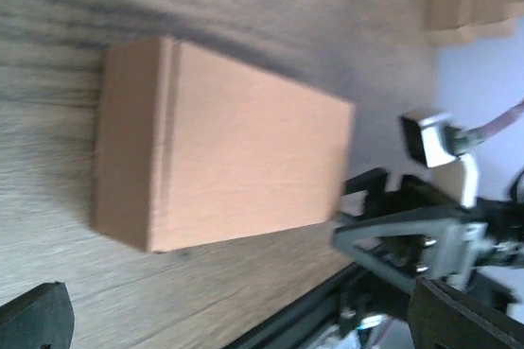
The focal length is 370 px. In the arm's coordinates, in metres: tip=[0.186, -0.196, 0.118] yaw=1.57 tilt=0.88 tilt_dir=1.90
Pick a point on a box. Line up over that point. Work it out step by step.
Box: pixel (218, 148)
Going straight down, the gripper lands at: (50, 212)
Error right in the picture ≈ 0.059 m
Error up in the picture ≈ 0.028 m
Picture right, in the arm's axes = (cos(yaw), sin(yaw)) = (cos(1.57), sin(1.57)) = (0.001, 1.000)
Picture up, in the arm's axes = (-sin(yaw), cos(yaw)) = (-1.000, 0.001)
Move = error right × picture right + error up × picture up = 0.059 × (0.001, 1.000) + 0.028 × (-1.000, 0.001) = (-0.028, 0.059) m
Goal = tip + move = (0.186, -0.196) + (-0.028, 0.059) = (0.158, -0.137) m
Distance to move = √((-0.028)² + 0.059²) = 0.065 m
Lined up before the move (within 0.02 m)? 0.065 ≥ 0.02, so no
